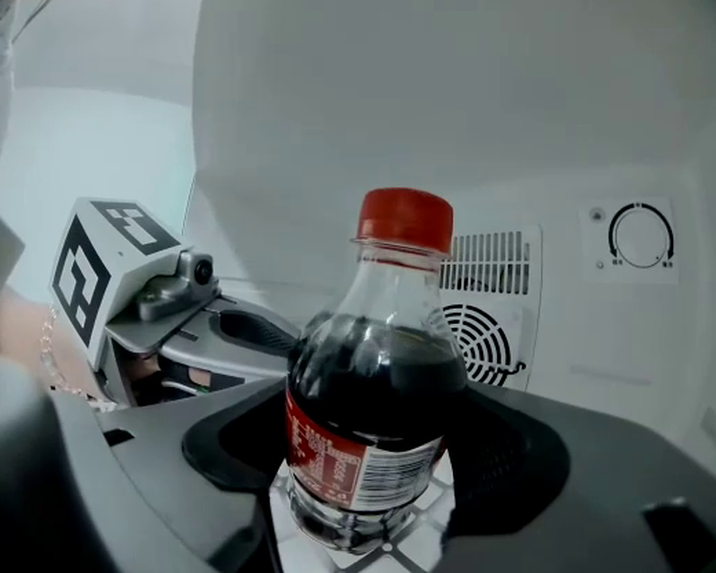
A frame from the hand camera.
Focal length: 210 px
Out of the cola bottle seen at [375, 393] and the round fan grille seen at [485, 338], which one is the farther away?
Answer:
round fan grille
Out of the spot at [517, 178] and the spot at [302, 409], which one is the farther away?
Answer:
spot at [517, 178]
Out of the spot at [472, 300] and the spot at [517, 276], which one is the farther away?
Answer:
spot at [472, 300]
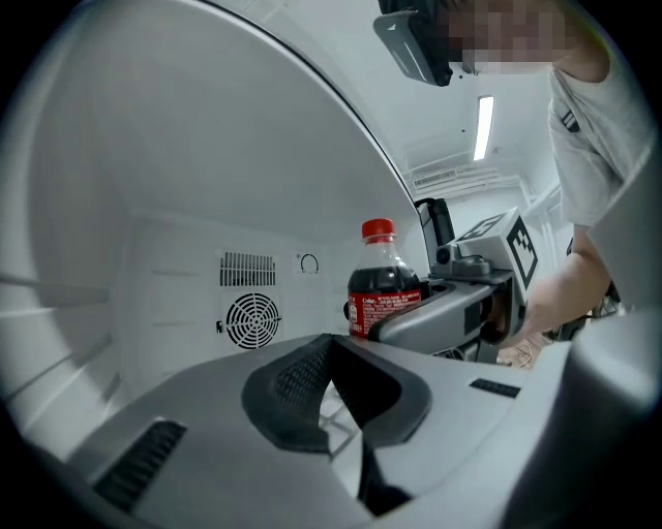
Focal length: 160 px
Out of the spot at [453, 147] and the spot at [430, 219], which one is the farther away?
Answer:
spot at [453, 147]
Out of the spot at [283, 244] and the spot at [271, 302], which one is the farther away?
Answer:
spot at [283, 244]
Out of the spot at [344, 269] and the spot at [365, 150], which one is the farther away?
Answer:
spot at [344, 269]
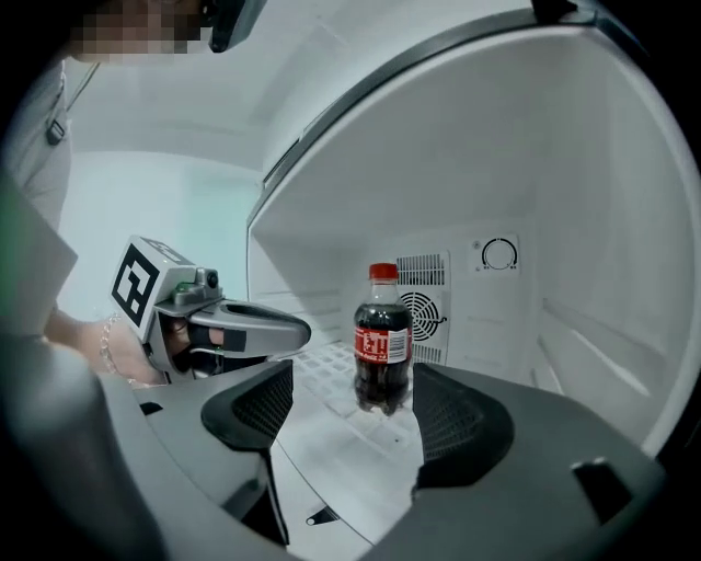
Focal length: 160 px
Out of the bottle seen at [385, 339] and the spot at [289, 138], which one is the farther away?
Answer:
spot at [289, 138]
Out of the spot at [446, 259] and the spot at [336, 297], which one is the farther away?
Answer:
spot at [336, 297]
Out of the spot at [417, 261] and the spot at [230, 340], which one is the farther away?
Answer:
spot at [417, 261]
